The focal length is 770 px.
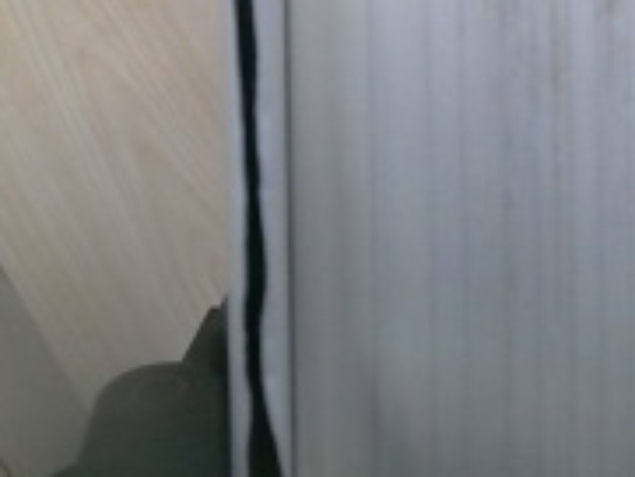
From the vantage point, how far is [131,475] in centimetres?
6.7

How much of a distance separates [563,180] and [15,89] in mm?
286

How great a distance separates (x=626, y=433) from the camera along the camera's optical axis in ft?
0.195

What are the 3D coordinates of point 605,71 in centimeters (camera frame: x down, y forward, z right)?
(-1.3, 5.7, 2.3)

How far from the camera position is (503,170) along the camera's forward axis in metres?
0.060

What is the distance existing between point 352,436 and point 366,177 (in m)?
0.022

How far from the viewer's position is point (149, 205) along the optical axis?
0.299 meters

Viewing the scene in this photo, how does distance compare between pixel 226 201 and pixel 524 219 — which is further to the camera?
pixel 226 201

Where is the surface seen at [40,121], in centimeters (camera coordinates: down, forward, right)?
(-4.5, 30.5, -10.5)

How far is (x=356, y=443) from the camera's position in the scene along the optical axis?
0.213 ft

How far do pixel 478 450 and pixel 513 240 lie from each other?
0.70 inches

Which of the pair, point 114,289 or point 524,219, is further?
point 114,289

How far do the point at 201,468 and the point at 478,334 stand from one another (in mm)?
26

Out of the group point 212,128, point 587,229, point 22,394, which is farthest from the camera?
point 22,394

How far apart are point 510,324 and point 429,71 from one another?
22mm

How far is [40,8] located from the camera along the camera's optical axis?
30.3 centimetres

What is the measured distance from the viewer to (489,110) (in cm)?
6.0

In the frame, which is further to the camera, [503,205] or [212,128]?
[212,128]

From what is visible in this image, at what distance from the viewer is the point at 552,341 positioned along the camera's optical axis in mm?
60

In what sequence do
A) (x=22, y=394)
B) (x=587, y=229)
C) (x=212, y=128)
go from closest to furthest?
(x=587, y=229) < (x=212, y=128) < (x=22, y=394)

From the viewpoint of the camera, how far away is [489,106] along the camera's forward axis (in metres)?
0.060

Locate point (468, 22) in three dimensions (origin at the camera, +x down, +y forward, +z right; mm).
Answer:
(-17, 60, 12)
